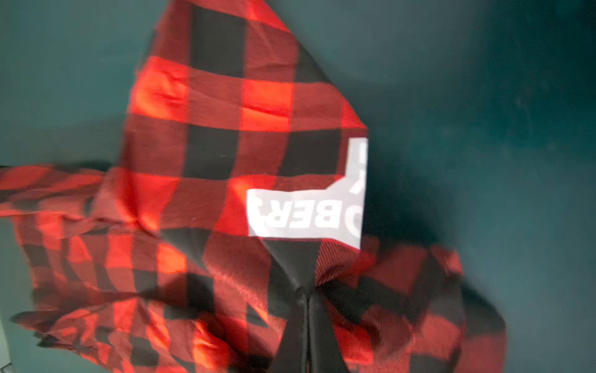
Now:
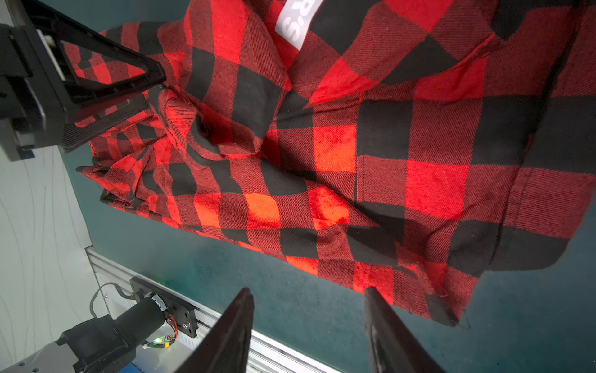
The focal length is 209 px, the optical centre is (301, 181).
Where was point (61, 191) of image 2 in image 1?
out of view
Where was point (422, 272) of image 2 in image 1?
out of view
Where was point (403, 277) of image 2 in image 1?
out of view
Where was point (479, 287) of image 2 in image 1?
out of view
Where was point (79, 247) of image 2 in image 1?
out of view
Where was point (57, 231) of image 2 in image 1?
out of view
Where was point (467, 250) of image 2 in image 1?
out of view
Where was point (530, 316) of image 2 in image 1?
out of view
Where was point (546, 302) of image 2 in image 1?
out of view
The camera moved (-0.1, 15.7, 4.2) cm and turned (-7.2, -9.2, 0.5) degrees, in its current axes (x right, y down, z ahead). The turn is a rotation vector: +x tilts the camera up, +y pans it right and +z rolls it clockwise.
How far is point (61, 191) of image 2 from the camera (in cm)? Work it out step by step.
In image 1: out of view, so can't triangulate
Depth ≈ 50.1 cm
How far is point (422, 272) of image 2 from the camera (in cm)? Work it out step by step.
In image 1: out of view, so can't triangulate
Depth ≈ 15.8 cm
